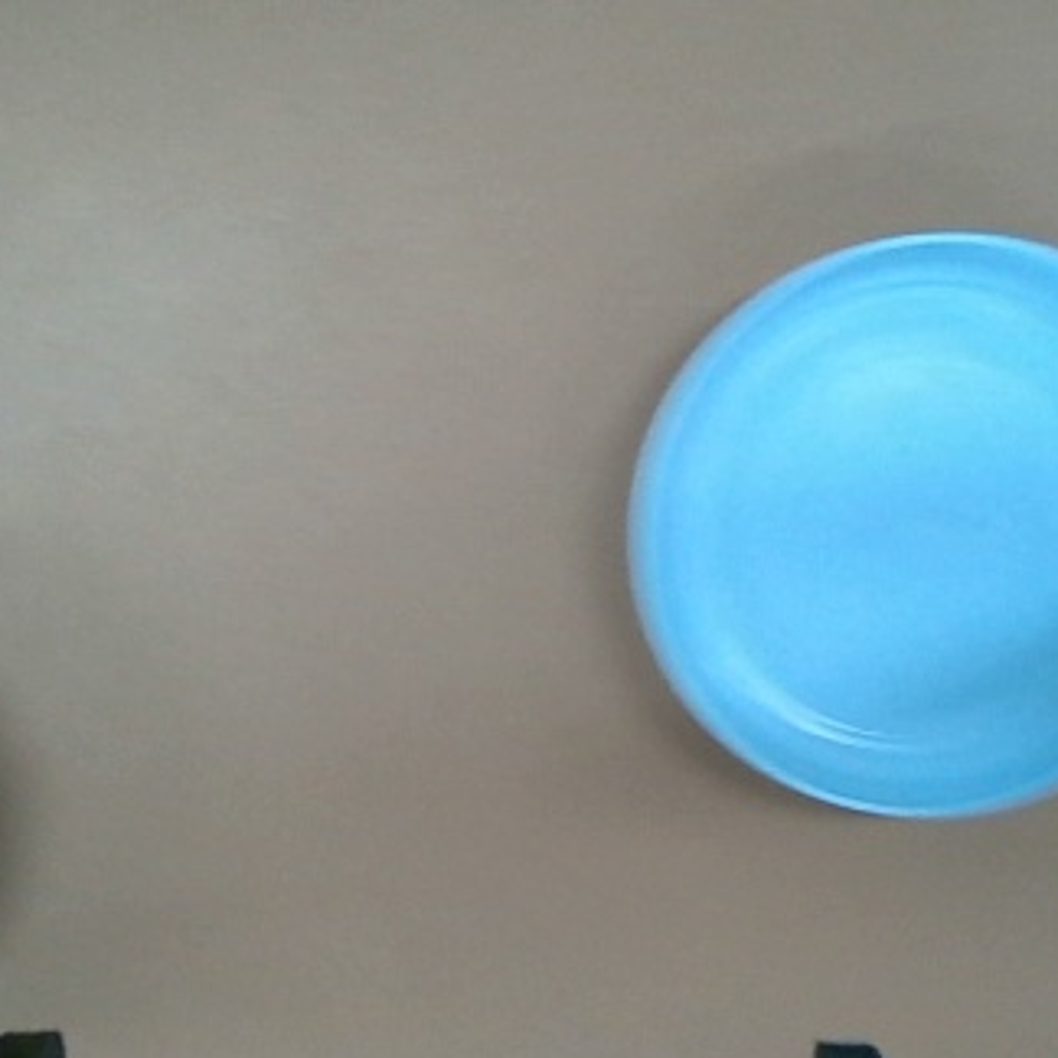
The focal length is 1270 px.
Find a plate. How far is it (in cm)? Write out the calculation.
Pixel: (935, 517)
Edges: (938, 233), (938, 814)
Span in the image = 814 - 233 = 581 px
Actual span ≈ 19.9 cm
Distance = focal length × actual span / span in the image = 1270 × 19.9 / 581 = 43.5 cm
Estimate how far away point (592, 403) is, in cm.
45.1
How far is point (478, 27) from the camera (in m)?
0.431
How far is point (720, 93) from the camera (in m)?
0.429
